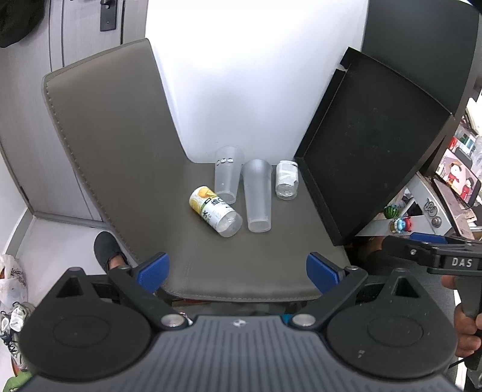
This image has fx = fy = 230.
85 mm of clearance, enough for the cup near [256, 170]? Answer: Yes.
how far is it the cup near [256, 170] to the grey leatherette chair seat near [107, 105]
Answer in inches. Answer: I'd say 15.5 in.
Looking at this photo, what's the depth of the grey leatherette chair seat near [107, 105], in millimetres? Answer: Maybe 250 mm.
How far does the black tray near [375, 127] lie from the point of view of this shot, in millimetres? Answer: It's 424 mm away.
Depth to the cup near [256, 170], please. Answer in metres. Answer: 0.568 m or so.
